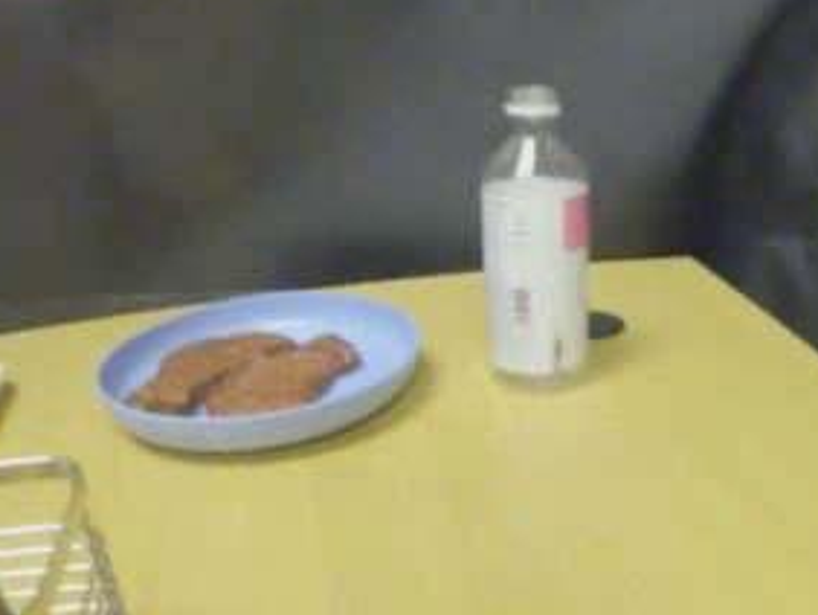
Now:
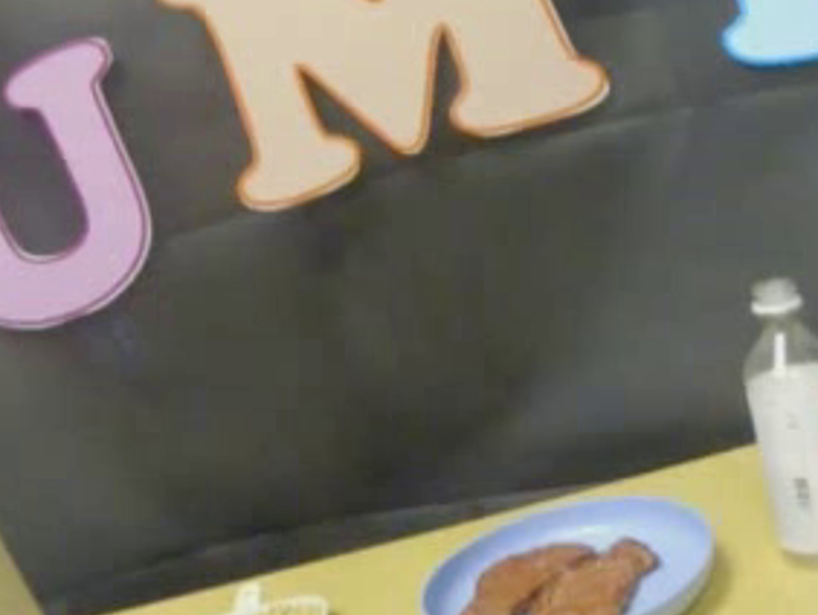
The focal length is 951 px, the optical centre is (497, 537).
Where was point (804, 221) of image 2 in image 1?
[594, 69]
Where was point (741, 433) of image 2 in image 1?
[472, 246]
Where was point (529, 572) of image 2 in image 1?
[219, 356]
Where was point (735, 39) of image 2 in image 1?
out of view
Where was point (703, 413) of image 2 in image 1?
[442, 233]
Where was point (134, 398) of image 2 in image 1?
out of view
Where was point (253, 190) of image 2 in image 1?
out of view
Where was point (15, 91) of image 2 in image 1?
out of view
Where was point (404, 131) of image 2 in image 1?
out of view
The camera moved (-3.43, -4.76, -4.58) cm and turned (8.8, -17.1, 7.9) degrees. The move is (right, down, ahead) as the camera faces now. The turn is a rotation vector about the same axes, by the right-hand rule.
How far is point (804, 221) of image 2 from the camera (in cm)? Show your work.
In image 1: (594, 69)
Lens distortion: too large to triangulate
Depth by eye ≈ 80.4 cm
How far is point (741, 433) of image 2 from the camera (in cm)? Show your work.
In image 1: (472, 246)
Lens distortion: too large to triangulate
Depth by eye ≈ 89.9 cm
